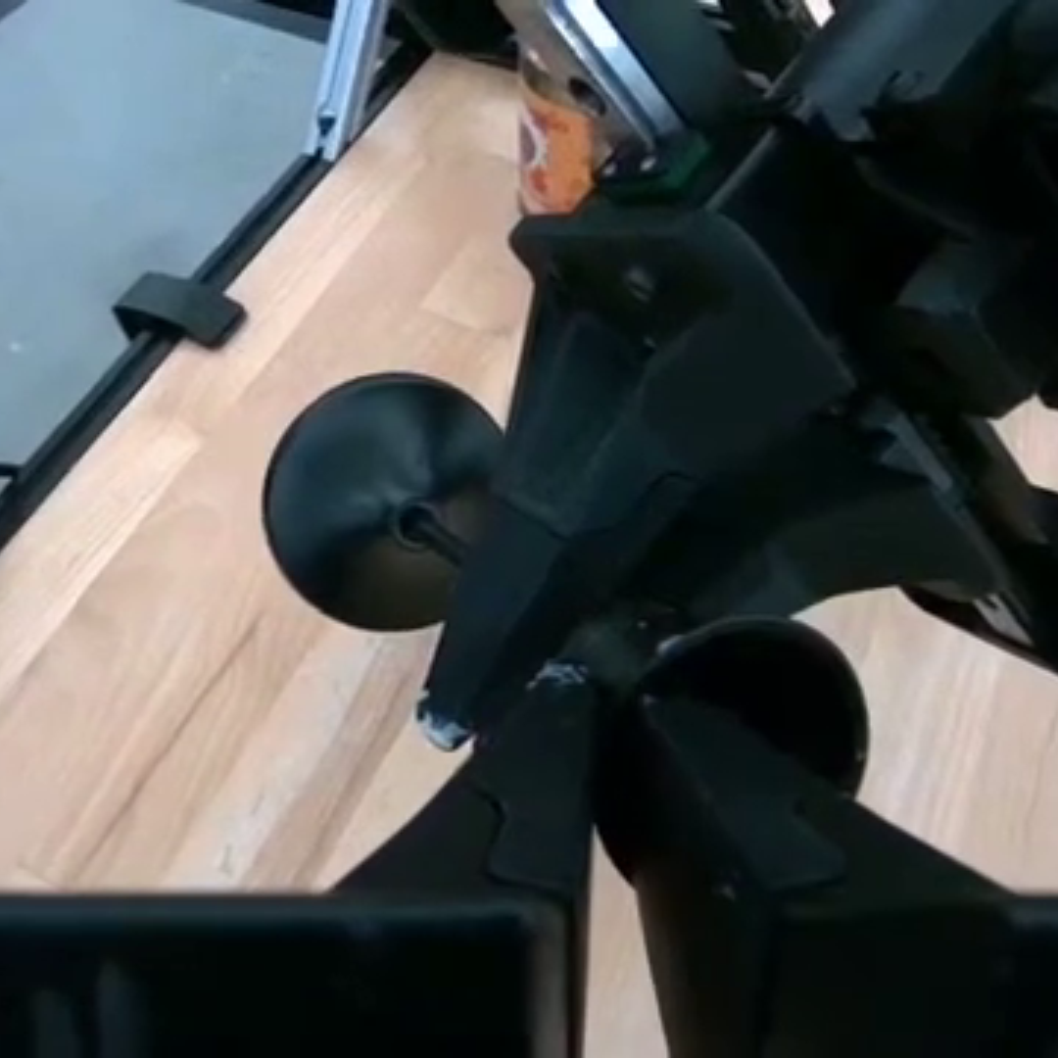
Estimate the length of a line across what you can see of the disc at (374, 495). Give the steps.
Actual size ≈ 5.9 cm
Endpoints: (341, 622), (407, 375)
Size in the image = √((407 − 341)² + (622 − 375)²) = 256 px
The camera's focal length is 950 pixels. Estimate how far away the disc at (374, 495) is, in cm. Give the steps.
Depth = focal length × actual size / size in the image = 950 × 5.9 / 256 = 21.9 cm
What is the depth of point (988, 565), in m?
0.136
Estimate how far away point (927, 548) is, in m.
0.136
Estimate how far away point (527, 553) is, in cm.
13.4
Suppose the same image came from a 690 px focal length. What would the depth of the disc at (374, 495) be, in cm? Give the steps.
Depth = focal length × actual size / size in the image = 690 × 5.9 / 256 = 15.9 cm
